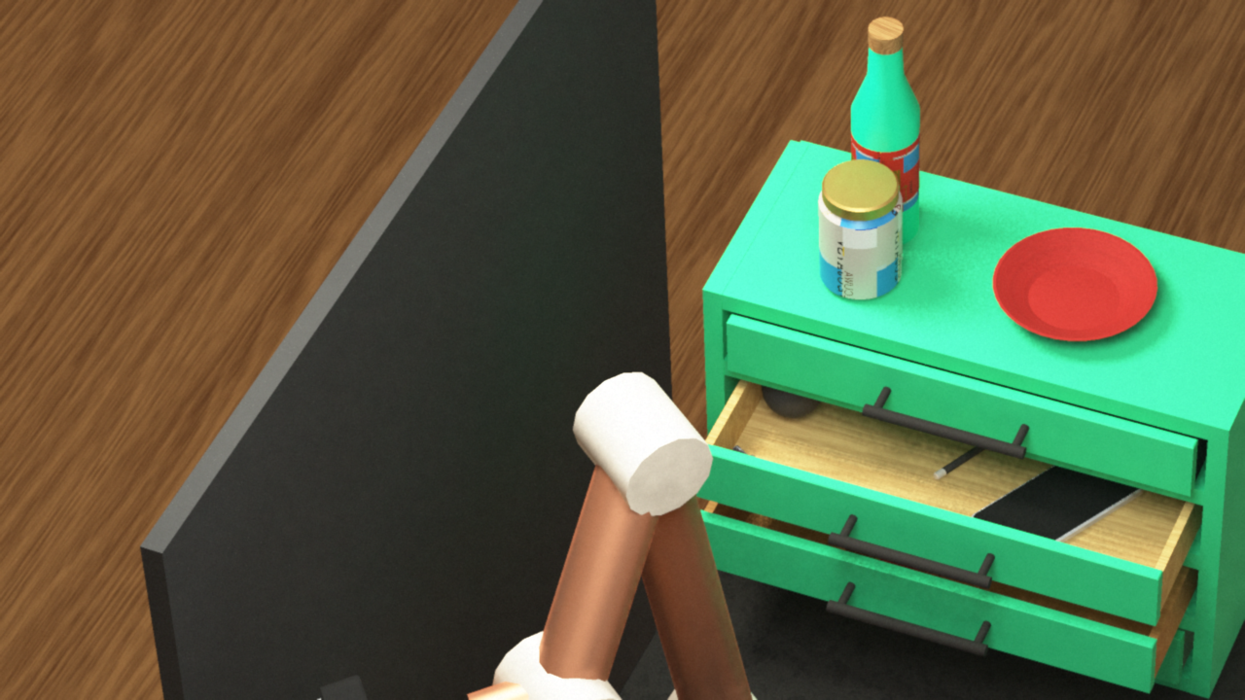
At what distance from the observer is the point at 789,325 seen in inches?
165.89

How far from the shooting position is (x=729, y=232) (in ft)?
20.223

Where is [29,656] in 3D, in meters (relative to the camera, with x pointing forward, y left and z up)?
(5.686, 0.702, -0.363)

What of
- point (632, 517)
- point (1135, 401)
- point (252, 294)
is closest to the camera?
point (632, 517)

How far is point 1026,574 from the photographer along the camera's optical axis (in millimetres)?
4163

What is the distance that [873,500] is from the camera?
4179 millimetres

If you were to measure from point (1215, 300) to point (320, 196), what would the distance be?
2245 millimetres

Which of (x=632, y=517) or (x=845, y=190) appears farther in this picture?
(x=845, y=190)

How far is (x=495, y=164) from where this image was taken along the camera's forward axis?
13.997 ft

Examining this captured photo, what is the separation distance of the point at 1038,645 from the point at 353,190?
7.244 ft

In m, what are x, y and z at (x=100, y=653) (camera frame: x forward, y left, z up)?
(5.685, 0.618, -0.360)

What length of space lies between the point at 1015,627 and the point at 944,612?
0.066m

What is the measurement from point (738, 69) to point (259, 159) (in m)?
0.649

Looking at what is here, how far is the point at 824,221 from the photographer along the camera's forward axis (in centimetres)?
416.3

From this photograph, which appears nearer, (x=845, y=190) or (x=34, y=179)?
(x=845, y=190)

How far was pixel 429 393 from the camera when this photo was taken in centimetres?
426.5

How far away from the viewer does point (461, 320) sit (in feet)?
14.079
